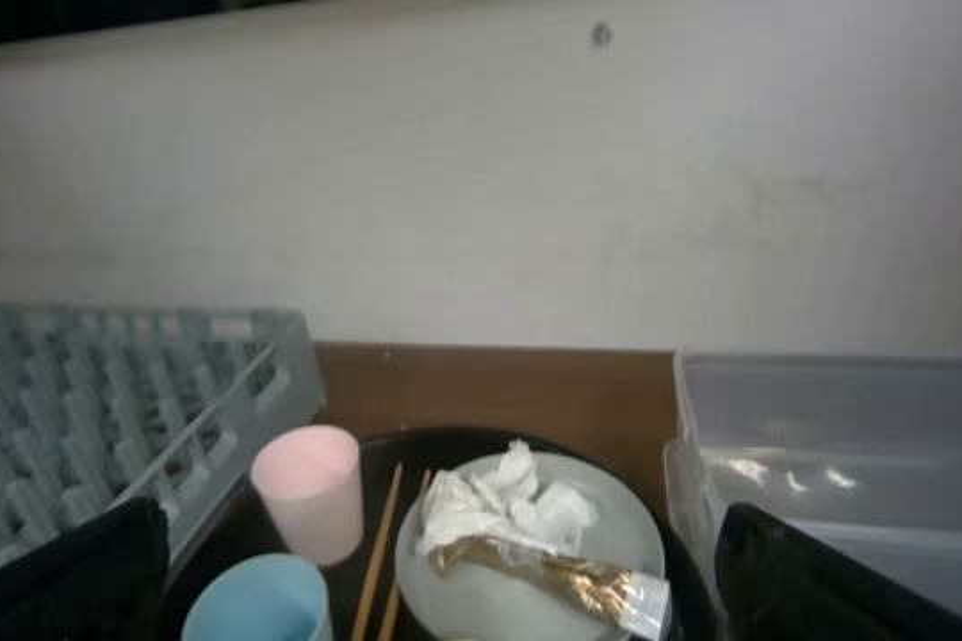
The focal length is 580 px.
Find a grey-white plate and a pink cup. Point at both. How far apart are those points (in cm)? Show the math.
Grey-white plate: at (476, 604), depth ≈ 39.2 cm
Pink cup: at (307, 465), depth ≈ 42.7 cm
Gap across the image ≈ 15.0 cm
Depth gap = 42.7 - 39.2 = 3.5 cm
Distance = √(gap across the image² + depth gap²) = √(15.0² + 3.5²) = 15.4 cm
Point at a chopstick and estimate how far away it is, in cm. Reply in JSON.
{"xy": [394, 593], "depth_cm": 40.4}
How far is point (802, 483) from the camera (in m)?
0.462
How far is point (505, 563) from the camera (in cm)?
39.6
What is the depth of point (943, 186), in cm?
51.2
